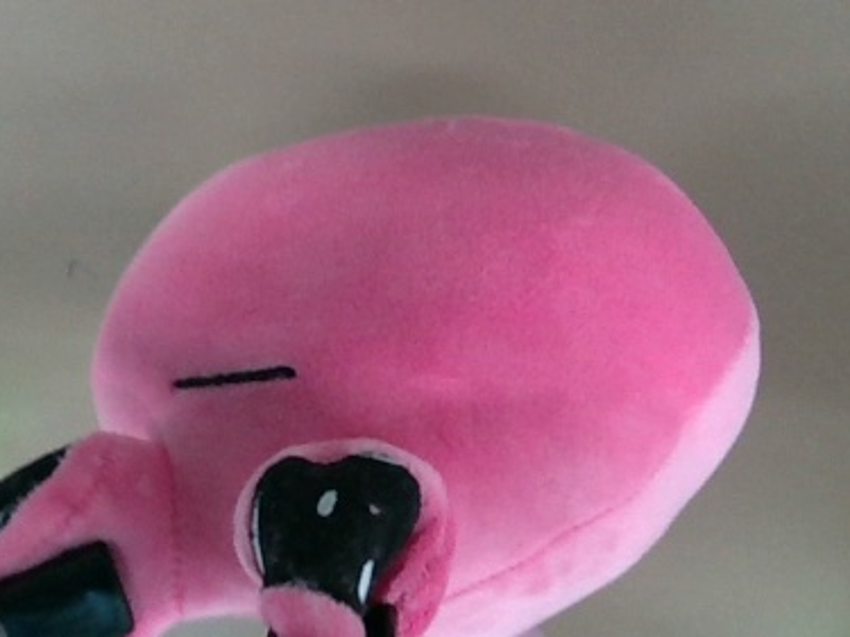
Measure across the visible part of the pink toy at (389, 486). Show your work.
Real size ≈ 12.5 cm
Opposite edges: (125, 275), (550, 615)
Size in the image = √((550 - 125)² + (615 - 275)²) = 544 px
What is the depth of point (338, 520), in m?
0.138
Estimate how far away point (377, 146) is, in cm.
21.7
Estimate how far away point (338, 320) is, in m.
0.185
